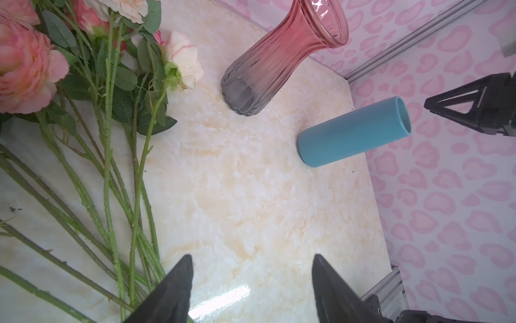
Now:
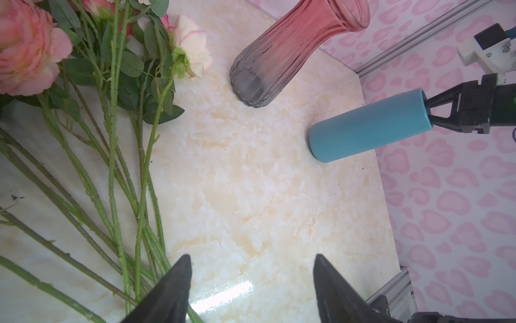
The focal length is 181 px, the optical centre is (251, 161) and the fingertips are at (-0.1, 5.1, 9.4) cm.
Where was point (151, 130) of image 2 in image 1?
[144, 141]
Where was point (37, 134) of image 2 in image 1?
[34, 148]
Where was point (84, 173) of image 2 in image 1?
[80, 184]
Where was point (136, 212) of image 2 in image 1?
[130, 220]
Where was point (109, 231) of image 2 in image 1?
[104, 239]
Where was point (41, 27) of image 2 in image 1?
[40, 51]
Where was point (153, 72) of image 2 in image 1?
[146, 86]
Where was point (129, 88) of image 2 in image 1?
[123, 102]
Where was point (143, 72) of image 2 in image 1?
[137, 86]
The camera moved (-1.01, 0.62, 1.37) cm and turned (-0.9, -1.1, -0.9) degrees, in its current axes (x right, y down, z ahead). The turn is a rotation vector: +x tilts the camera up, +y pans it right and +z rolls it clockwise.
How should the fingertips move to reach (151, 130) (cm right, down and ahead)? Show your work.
Same point in image 1: (144, 141)
Lens distortion: small
Without the rotation = (144, 141) rotated by (0.9, 1.1, 0.9) degrees = (149, 137)
Disparity in y = 137 - 130 = 7 px, too small to triangulate
Depth by eye ≈ 22.2 cm
Right of the camera ≈ -12.3 cm
Down from the camera ≈ -3.6 cm
From the fingertips = (right, down, depth) - fingertips = (-12.3, -3.6, 22.2) - (-0.1, 5.1, 9.4) = (-12.2, -8.7, 12.8) cm
Between the fingers? no
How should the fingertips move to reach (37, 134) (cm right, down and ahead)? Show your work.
Same point in image 1: (34, 148)
Lens distortion: small
Without the rotation = (34, 148) rotated by (0.9, 1.1, 0.9) degrees = (42, 142)
Disparity in y = 142 - 134 = 8 px, too small to triangulate
Depth by eye ≈ 19.5 cm
Right of the camera ≈ -23.2 cm
Down from the camera ≈ -2.7 cm
From the fingertips = (right, down, depth) - fingertips = (-23.2, -2.7, 19.5) - (-0.1, 5.1, 9.4) = (-23.1, -7.8, 10.1) cm
Between the fingers? no
